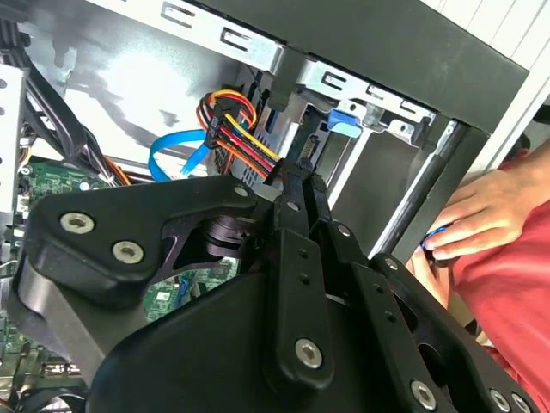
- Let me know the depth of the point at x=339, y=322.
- Approximately 8.3cm.
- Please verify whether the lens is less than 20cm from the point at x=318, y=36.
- Yes.
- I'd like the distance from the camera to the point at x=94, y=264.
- Approximately 6.4cm.
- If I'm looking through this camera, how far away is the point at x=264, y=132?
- Approximately 21.8cm.
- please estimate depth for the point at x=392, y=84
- Approximately 15.6cm.
